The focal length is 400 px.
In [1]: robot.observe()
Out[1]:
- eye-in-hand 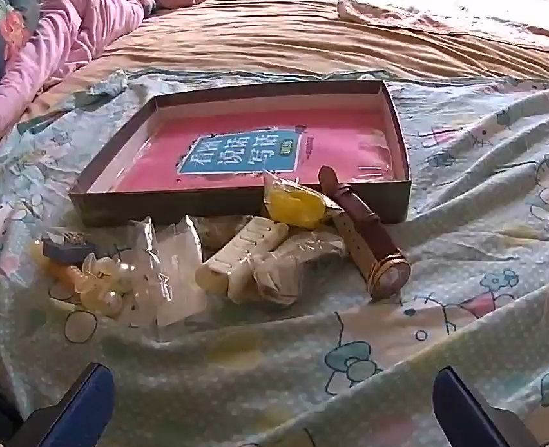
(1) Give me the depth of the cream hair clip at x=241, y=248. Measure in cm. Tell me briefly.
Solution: Approximately 25.6 cm.
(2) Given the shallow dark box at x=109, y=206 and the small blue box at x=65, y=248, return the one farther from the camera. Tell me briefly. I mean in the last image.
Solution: The shallow dark box is further away.
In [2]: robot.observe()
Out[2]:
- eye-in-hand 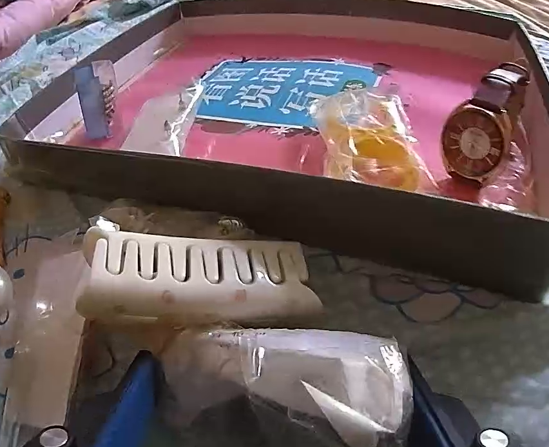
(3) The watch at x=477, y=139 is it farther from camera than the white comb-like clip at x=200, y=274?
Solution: yes
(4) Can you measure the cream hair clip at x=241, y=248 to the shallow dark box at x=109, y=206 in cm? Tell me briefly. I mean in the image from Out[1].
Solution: I'd say 15.2 cm.
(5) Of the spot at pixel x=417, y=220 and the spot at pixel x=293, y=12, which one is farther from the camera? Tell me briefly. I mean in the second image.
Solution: The spot at pixel x=293, y=12 sits farther back.
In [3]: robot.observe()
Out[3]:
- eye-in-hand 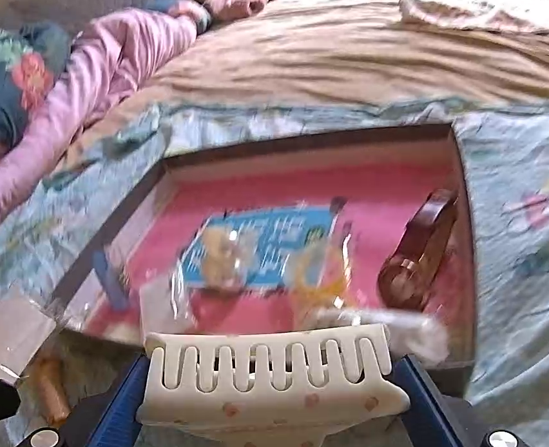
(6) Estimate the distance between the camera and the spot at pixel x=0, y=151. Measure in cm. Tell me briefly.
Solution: It's about 59.6 cm away.
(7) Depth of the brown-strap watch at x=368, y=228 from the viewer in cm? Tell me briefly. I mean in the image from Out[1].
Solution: 24.5 cm.
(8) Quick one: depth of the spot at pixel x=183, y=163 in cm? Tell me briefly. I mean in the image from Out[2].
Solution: Somewhere near 14.1 cm.
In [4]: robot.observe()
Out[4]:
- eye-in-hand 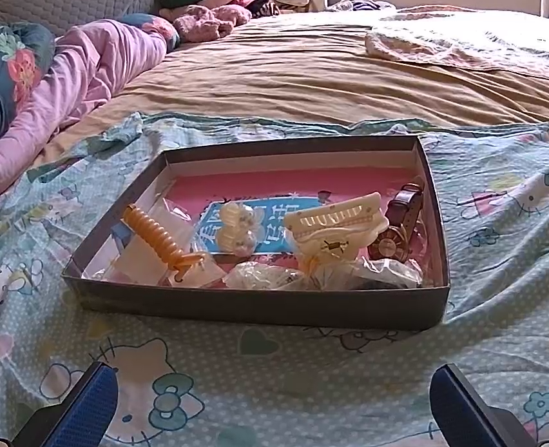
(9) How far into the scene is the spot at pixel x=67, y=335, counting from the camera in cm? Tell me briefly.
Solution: That's 29.0 cm.
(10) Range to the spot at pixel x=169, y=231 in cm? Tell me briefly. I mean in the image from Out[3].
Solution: Roughly 36.8 cm from the viewpoint.
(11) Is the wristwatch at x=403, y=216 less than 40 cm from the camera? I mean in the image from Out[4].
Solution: yes
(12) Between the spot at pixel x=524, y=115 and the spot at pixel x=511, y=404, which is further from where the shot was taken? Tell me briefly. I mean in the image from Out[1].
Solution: The spot at pixel x=524, y=115 is the more distant one.
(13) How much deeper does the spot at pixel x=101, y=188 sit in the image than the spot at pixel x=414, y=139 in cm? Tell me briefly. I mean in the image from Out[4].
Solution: 14.0 cm.
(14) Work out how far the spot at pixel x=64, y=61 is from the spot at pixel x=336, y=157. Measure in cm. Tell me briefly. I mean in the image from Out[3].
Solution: Around 73.4 cm, point to point.
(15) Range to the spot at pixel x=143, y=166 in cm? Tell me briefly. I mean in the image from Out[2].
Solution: The depth is 15.2 cm.
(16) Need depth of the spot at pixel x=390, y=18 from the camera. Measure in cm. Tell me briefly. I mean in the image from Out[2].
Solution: 27.4 cm or so.
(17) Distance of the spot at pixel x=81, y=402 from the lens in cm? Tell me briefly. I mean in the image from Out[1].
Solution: The camera is 8.8 cm from the spot at pixel x=81, y=402.
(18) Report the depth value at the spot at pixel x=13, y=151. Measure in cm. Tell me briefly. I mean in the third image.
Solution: It's roughly 62.0 cm from the lens.
